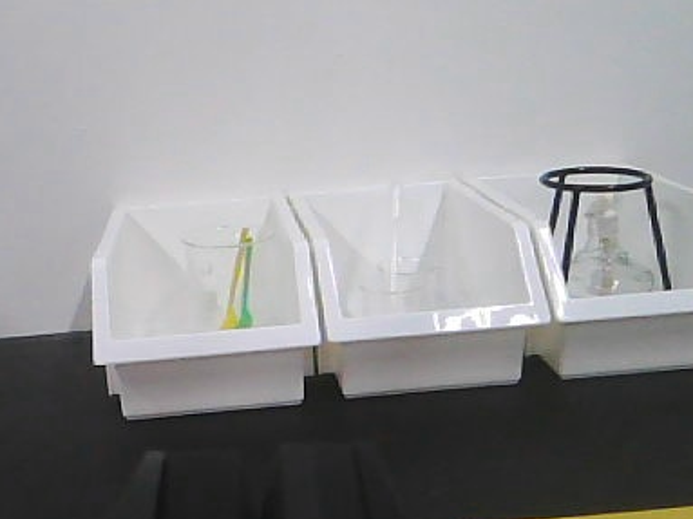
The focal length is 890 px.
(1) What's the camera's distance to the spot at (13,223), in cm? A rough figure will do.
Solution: 77 cm, roughly.
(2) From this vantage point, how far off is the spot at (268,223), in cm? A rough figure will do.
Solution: Roughly 76 cm from the viewpoint.
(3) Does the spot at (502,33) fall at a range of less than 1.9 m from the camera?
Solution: Yes.
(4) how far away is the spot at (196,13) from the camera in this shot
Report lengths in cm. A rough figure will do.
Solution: Looks like 75 cm.
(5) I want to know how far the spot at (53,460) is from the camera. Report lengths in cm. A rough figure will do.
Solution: Depth: 56 cm.
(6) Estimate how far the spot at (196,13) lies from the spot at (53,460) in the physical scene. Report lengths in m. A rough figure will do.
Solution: Straight line: 0.39 m.
